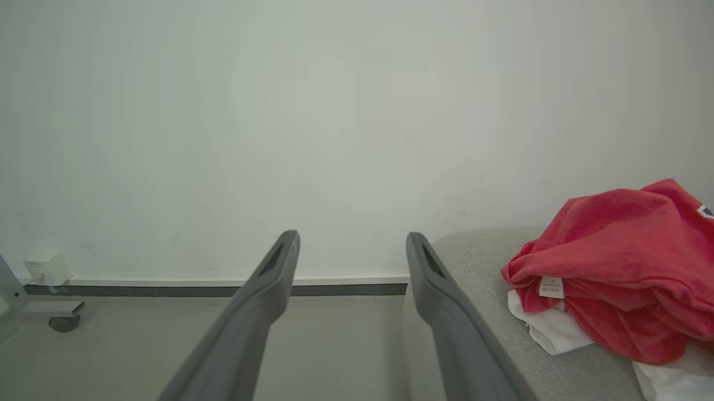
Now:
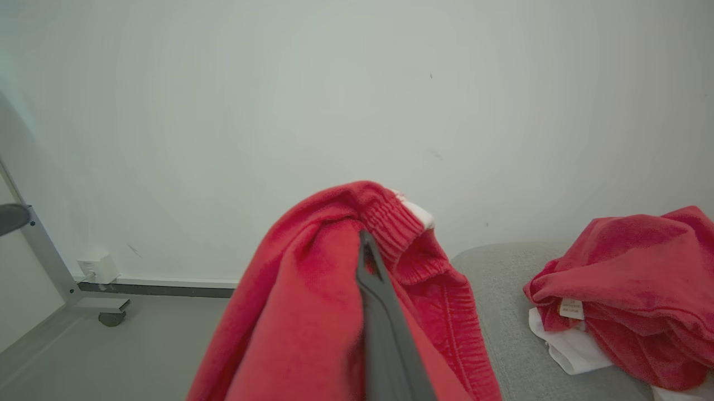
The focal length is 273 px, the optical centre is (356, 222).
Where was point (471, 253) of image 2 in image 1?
[447, 240]
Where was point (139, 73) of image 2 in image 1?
[88, 50]
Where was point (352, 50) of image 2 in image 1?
[323, 30]
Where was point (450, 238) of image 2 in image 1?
[428, 229]
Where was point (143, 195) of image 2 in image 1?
[95, 187]
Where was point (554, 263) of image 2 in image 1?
[531, 244]
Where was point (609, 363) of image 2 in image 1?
[590, 341]
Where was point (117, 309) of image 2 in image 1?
[70, 313]
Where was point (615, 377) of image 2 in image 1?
[596, 356]
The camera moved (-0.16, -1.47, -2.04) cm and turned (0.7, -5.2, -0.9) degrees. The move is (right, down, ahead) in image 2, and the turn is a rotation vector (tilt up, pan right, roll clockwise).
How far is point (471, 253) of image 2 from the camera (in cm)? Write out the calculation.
In image 1: (447, 240)
Lens distortion: small
Corrected for the turn = (447, 240) rotated by (-0.7, 5.2, 0.9) degrees = (475, 246)
Shift in y = 246 - 253 = -7 px, too small to triangulate
Depth by eye ~ 44.3 cm
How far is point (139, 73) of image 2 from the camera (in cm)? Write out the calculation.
In image 1: (88, 50)
Lens distortion: too large to triangulate
Depth by eye ~ 58.8 cm
